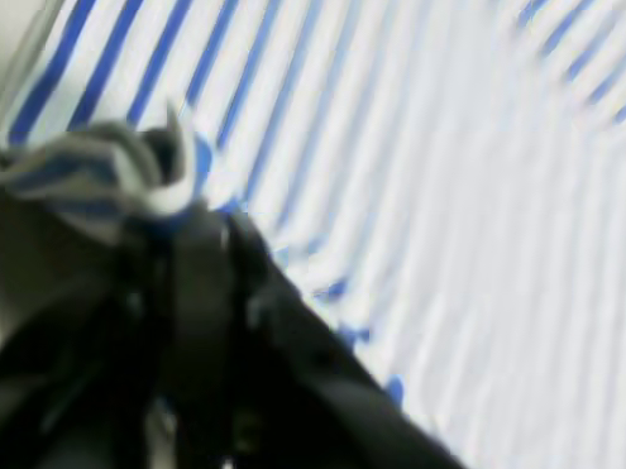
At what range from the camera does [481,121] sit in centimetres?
33.5

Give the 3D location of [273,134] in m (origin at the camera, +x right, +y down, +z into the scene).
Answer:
(-0.016, -0.039, 0.271)

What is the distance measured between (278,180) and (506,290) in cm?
11.9

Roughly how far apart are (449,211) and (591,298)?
8.8 centimetres

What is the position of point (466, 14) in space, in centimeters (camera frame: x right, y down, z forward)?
(6.8, -10.2, 34.6)

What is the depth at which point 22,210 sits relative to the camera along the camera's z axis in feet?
0.685

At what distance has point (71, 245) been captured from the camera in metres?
0.215

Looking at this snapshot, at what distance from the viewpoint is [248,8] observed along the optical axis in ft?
0.914

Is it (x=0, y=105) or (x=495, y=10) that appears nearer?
(x=0, y=105)

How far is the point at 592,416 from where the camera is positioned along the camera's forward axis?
13.04 inches

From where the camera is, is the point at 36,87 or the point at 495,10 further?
the point at 495,10

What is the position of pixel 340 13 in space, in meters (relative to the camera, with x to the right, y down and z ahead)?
(0.010, -0.093, 0.304)

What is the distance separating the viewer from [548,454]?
12.26 inches

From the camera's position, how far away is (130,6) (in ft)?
0.816

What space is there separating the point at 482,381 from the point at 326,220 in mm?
96

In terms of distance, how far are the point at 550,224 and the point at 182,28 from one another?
0.632ft

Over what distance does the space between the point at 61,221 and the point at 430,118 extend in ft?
0.570

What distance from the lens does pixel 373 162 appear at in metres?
0.296

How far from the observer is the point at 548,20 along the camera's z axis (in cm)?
37.7

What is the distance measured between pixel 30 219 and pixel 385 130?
156mm

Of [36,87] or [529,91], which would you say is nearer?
[36,87]
